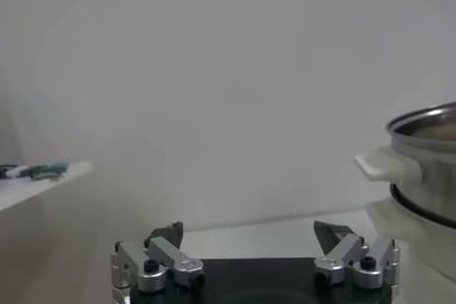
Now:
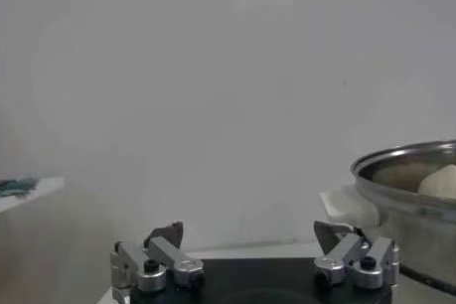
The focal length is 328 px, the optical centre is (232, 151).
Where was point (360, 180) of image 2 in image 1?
[397, 138]
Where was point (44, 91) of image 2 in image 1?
[65, 78]
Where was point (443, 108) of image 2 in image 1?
out of view
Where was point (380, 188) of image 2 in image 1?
[420, 142]
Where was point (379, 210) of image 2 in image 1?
[420, 164]
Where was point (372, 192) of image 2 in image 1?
[411, 147]
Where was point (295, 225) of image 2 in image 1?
[322, 196]
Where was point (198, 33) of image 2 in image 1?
[213, 7]
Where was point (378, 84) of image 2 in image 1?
[403, 47]
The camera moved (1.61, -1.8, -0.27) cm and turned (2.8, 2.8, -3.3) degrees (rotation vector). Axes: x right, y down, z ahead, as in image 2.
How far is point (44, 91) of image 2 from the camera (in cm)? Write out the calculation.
Same point in image 1: (65, 78)
Lens distortion: small
Without the rotation = (65, 78) rotated by (-2.8, -2.8, 3.3) degrees = (50, 83)
Parallax in y = 83 - 91 = -8 px, too small to triangulate
Depth by eye ≈ 68.2 cm
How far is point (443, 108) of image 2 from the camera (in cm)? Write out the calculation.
Same point in image 1: out of view, so can't triangulate
Depth by eye ≈ 63.8 cm
